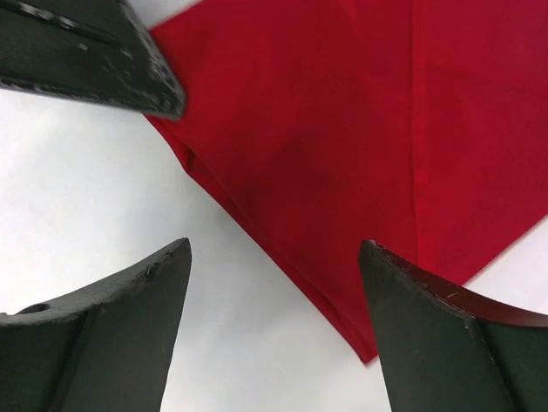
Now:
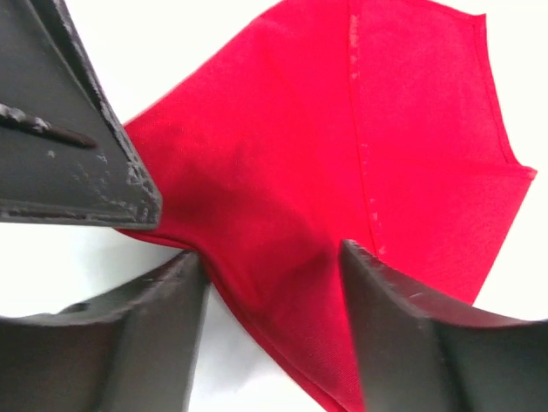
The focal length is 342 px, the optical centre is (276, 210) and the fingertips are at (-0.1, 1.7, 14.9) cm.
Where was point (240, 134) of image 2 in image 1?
[270, 40]
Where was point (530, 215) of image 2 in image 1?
out of view
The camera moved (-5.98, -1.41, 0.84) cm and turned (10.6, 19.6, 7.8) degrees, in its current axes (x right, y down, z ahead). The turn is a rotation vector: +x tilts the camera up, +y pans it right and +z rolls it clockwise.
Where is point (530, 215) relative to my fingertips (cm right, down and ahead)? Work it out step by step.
Same point in image 1: out of view, so can't triangulate
Estimated depth ~ 26.3 cm
Right of the camera ~ 19.8 cm
Down from the camera ~ 0.4 cm
From the fingertips = (right, down, depth) - fingertips = (19.8, 0.4, 26.3) - (-0.1, 1.7, 14.9) = (19.9, -1.3, 11.4) cm
If I closed now, would that point be between the fingertips? no
